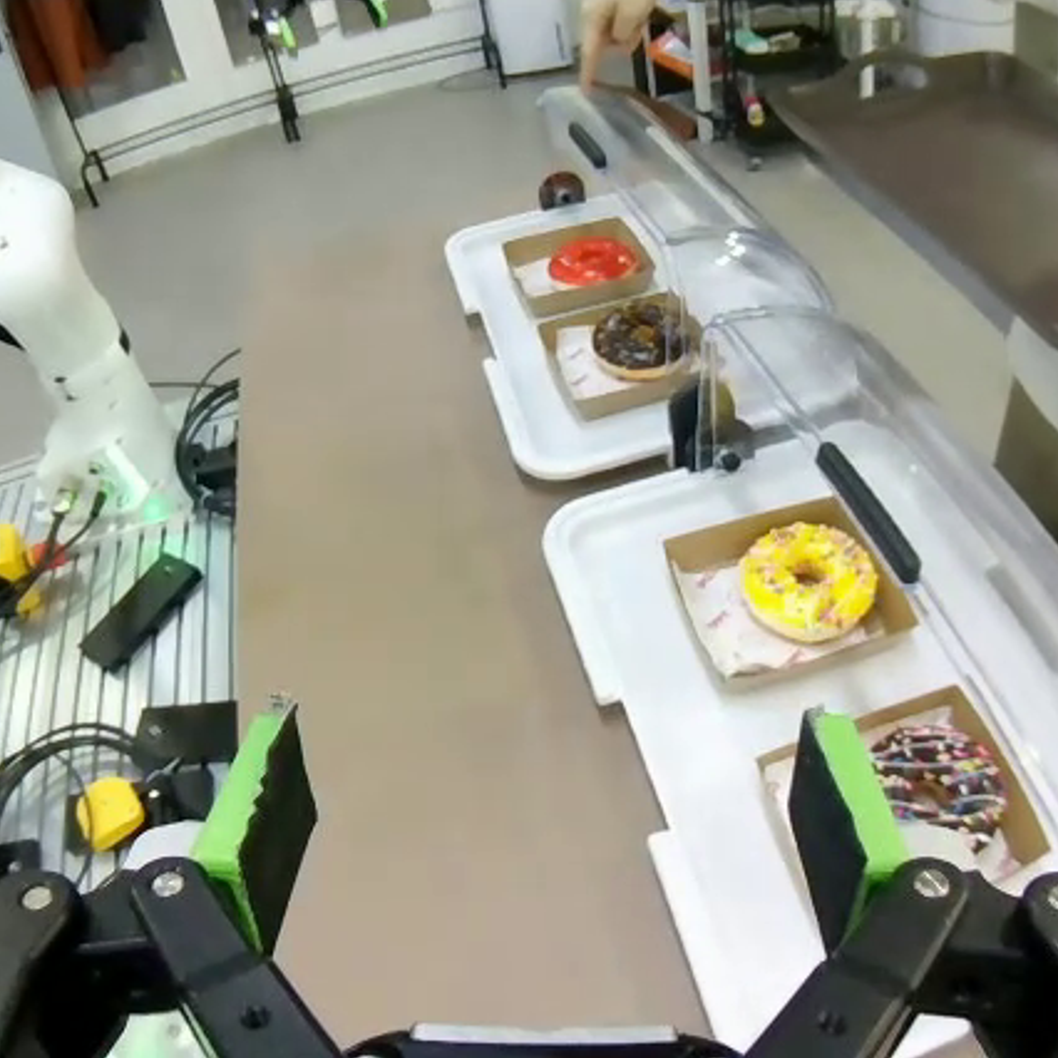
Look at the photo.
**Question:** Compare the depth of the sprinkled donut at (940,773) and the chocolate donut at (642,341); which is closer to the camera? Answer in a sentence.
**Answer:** It's the sprinkled donut.

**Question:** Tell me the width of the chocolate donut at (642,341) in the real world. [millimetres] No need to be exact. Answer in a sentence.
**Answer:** I'd say 89mm.

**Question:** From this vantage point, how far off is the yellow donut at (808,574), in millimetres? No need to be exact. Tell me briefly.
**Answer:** Somewhere near 601mm.

